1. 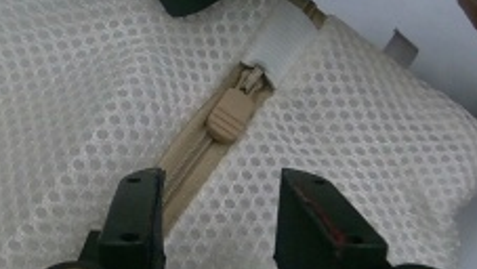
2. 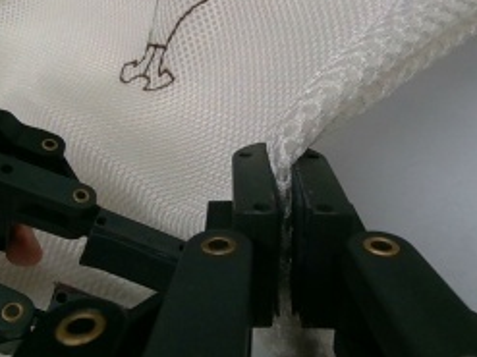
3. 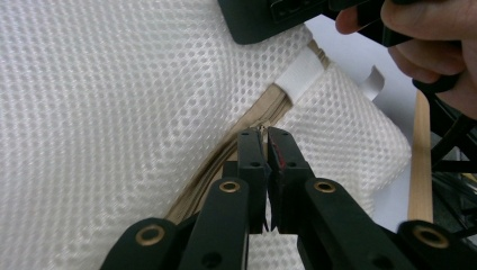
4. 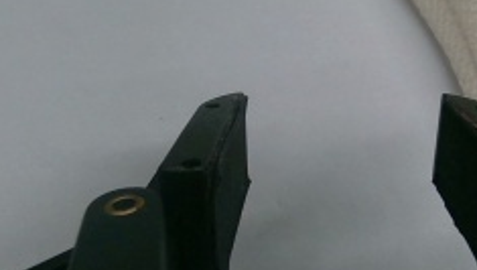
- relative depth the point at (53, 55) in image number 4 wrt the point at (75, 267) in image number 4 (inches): 3.6
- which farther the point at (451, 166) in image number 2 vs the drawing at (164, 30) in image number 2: drawing at (164, 30) in image number 2
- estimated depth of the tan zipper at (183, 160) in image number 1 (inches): 5.3
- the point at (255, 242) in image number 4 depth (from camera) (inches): 4.7
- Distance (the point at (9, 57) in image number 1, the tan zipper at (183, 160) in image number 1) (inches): 2.5
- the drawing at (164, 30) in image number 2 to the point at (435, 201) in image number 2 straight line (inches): 7.0
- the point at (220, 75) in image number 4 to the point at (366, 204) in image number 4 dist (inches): 2.5
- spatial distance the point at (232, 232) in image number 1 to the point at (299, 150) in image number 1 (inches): 1.3
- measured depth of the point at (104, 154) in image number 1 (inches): 5.1
